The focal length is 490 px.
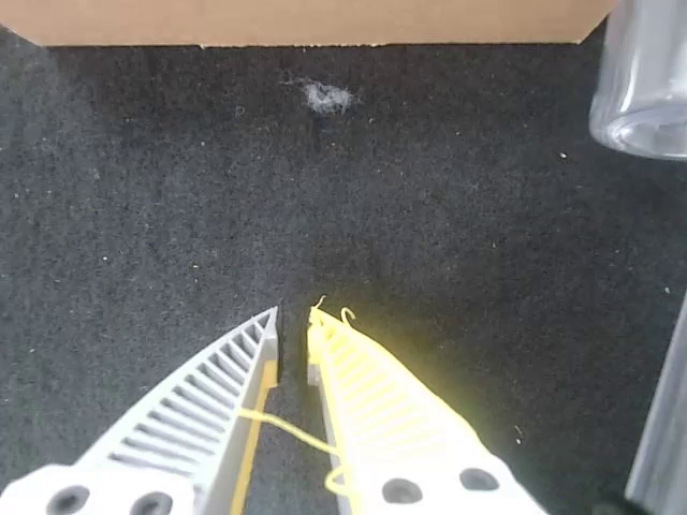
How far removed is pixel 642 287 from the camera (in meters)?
0.123

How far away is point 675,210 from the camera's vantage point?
0.125 m

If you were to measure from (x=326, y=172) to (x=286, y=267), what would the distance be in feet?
0.093

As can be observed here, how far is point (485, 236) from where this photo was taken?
12.8cm

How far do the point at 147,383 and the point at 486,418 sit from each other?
92mm

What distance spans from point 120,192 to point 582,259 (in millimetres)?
127

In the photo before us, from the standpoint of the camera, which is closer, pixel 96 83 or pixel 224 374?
pixel 224 374

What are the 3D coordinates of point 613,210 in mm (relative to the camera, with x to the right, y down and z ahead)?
(72, -10, 125)

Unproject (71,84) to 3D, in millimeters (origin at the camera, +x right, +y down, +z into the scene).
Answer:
(-78, -50, 147)

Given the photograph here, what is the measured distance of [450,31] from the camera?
5.07 inches

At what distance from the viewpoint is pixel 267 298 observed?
0.441 ft

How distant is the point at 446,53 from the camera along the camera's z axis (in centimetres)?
13.2

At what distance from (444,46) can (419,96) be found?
0.015 metres

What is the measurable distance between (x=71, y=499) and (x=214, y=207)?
0.082 metres

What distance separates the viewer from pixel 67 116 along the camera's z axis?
0.475 feet

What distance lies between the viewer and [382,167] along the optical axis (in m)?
0.132

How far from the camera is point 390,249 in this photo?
13.1 cm

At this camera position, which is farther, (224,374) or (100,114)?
(100,114)

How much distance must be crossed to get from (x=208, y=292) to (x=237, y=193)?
29 mm

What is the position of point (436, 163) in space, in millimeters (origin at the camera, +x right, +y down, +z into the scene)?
(28, -23, 130)
